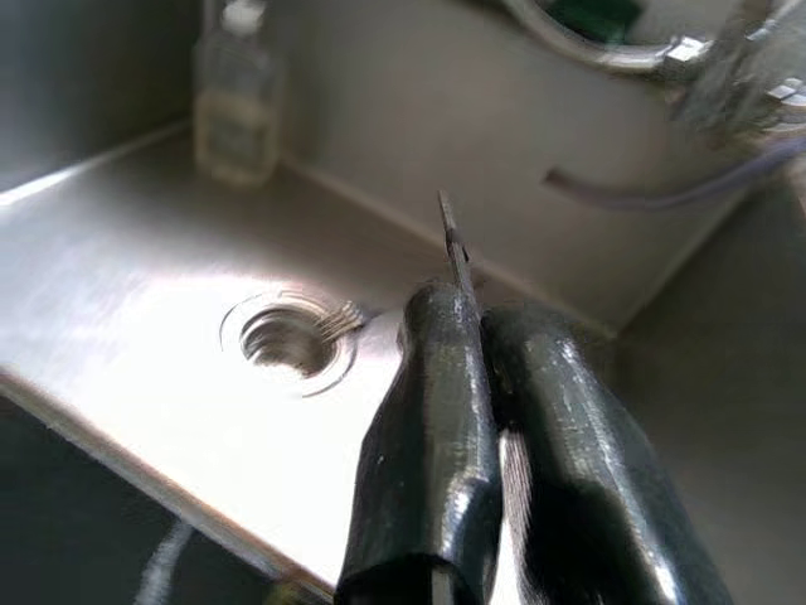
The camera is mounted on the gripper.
Prompt: Check whether the width of the drain near [272, 330] is under 85 millimeters.
Response: Nope

Prompt: How far does the camera sit from the drain near [272, 330] (millimeters)?
Response: 425

